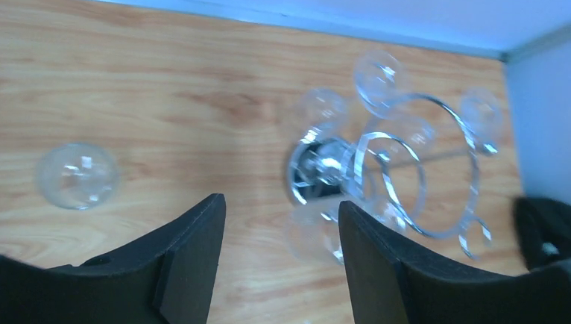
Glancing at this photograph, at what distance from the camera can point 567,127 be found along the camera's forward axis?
726 millimetres

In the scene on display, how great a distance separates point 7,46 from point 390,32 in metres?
0.634

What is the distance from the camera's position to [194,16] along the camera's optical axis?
0.495 meters

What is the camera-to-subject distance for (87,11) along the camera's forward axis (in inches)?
17.13

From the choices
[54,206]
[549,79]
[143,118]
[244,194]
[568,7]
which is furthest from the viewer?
[549,79]

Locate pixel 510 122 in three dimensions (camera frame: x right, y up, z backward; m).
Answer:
(0.538, 0.095, -0.769)

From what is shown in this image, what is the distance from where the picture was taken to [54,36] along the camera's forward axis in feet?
1.366

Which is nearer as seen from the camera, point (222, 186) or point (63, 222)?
point (63, 222)

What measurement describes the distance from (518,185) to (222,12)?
2.456ft

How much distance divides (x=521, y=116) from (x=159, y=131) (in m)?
0.860

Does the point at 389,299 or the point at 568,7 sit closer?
the point at 389,299

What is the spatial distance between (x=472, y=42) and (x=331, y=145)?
487 mm

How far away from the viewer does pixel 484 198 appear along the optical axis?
27.55 inches

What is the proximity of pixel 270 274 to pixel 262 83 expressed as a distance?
0.301 metres

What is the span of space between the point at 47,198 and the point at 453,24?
777 mm

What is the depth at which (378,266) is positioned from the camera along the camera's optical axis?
84 millimetres

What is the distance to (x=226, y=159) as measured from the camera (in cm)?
48.7

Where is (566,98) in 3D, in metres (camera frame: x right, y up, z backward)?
(0.634, 0.144, -0.726)

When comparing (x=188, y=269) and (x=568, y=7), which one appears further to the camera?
(x=568, y=7)

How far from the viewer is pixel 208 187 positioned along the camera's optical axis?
471 mm

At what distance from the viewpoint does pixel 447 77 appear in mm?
703

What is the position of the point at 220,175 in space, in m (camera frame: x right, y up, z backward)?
(-0.098, -0.021, -0.480)

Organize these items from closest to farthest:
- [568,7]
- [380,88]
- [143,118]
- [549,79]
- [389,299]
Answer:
[389,299], [380,88], [143,118], [568,7], [549,79]
